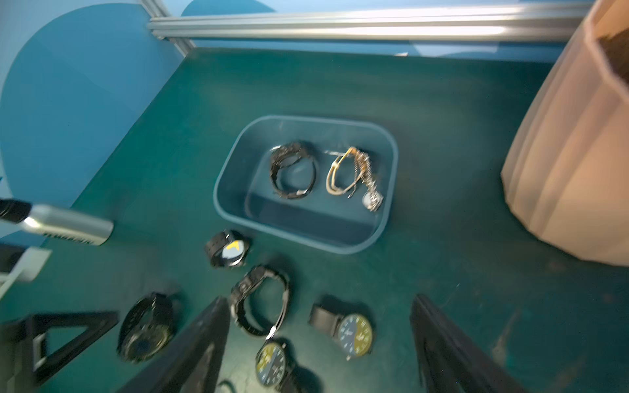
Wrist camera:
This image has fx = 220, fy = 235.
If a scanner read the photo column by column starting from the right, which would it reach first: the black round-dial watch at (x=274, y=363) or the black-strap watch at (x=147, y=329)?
the black round-dial watch

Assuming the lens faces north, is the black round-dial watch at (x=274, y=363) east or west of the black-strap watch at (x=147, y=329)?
east

